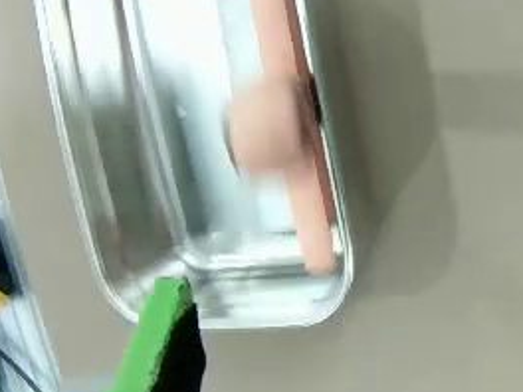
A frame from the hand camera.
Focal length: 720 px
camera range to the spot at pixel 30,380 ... 67.8 centimetres.
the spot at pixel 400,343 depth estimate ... 33.3 centimetres.
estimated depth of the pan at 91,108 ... 33.2 centimetres.
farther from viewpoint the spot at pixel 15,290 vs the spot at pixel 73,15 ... The spot at pixel 15,290.
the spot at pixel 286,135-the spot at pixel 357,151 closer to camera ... The spot at pixel 286,135.
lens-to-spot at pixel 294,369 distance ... 36.5 centimetres.
